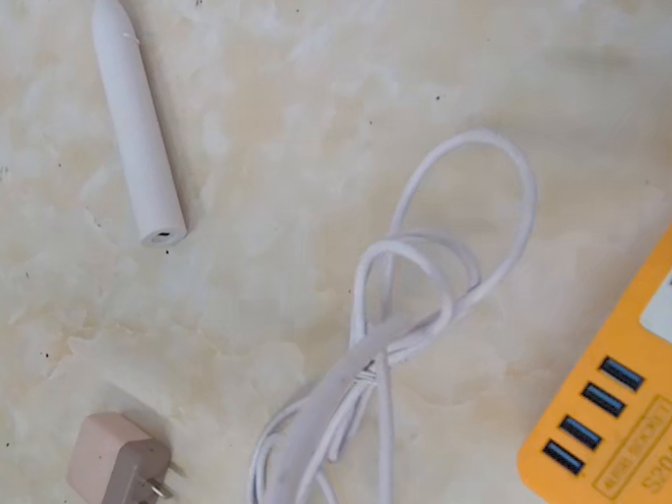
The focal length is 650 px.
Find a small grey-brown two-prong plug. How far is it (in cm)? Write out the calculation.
Location: (118, 461)
Edges: (71, 460), (162, 481)
Size in the image = √((162 − 71)² + (481 − 460)²) = 93 px
True size ≈ 5.1 cm
Distance from the camera = focal length × true size ÷ size in the image = 650 × 5.1 ÷ 93 = 35.6 cm
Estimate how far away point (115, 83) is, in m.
0.34
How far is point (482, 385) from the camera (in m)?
0.26
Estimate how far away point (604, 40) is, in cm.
24.1
